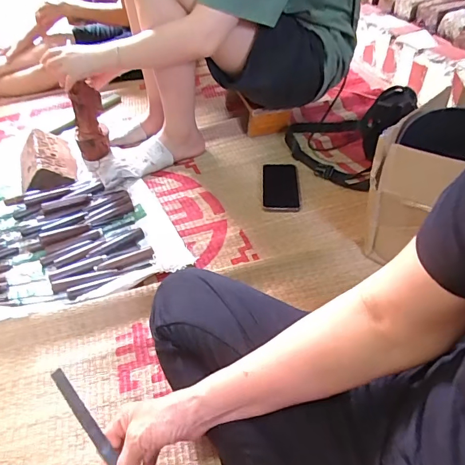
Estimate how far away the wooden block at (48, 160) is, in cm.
98.8
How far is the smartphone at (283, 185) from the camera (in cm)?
87.0
